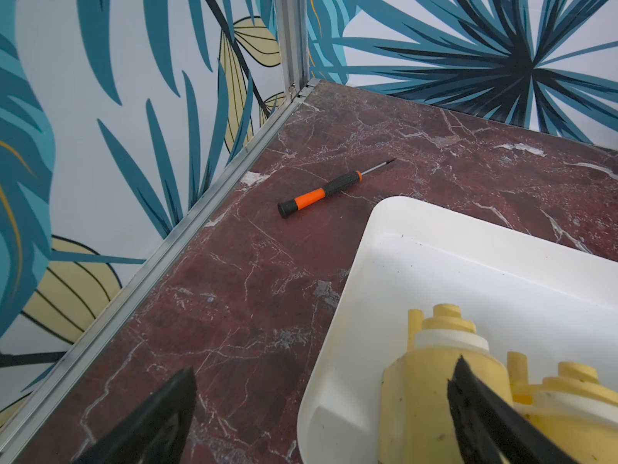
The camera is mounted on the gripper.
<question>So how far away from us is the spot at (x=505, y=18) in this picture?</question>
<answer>28.2 centimeters.</answer>
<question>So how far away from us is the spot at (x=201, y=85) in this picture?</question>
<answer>29.4 centimeters.</answer>
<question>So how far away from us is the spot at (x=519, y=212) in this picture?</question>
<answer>25.2 centimeters.</answer>
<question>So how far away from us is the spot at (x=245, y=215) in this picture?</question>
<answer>26.8 centimeters.</answer>
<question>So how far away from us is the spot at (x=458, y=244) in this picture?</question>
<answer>22.2 centimeters.</answer>
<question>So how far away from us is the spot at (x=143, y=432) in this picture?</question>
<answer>7.0 centimeters.</answer>
